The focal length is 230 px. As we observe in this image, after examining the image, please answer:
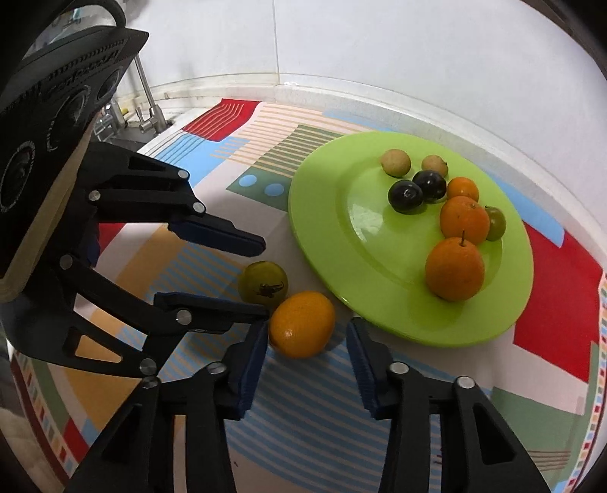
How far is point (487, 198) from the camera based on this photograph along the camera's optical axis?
17.4 cm

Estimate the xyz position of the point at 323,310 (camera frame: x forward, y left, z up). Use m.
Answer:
(0.114, -0.008, -0.024)

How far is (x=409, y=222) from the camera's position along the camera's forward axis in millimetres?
169

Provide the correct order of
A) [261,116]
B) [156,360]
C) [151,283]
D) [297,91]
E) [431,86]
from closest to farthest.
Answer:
[156,360], [151,283], [431,86], [297,91], [261,116]

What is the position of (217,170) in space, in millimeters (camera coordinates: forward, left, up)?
(217, 92, 94)

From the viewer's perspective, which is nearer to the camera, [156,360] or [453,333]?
[156,360]

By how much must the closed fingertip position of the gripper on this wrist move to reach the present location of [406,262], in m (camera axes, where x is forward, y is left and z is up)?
(0.021, -0.067, 0.035)

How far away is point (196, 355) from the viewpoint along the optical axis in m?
0.125

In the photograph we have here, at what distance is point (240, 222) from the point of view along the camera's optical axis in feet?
0.585

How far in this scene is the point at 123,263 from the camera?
16.1 centimetres

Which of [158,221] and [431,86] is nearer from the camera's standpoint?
[158,221]

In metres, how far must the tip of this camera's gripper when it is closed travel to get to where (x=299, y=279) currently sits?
0.033

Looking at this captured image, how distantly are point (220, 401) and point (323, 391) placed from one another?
69 mm

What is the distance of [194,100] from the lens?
33.2 centimetres

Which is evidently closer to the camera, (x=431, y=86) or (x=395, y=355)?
(x=395, y=355)

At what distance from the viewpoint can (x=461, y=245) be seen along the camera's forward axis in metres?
0.115

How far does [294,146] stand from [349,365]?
0.217 m

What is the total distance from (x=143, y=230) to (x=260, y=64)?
0.276 m

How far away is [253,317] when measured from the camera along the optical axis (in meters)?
0.117

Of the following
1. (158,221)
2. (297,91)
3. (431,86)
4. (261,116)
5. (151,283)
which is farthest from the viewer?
(261,116)

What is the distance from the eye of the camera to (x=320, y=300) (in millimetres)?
118

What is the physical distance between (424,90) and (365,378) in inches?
10.80

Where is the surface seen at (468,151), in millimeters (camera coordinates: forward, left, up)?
(192, -180, 122)

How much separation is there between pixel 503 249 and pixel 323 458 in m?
0.203

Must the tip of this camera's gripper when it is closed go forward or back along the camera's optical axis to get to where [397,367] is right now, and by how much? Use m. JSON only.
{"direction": "back", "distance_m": 0.054}

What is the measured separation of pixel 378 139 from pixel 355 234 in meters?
0.124

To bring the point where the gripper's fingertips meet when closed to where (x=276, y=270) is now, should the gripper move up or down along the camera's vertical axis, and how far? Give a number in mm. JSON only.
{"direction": "up", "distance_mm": 31}
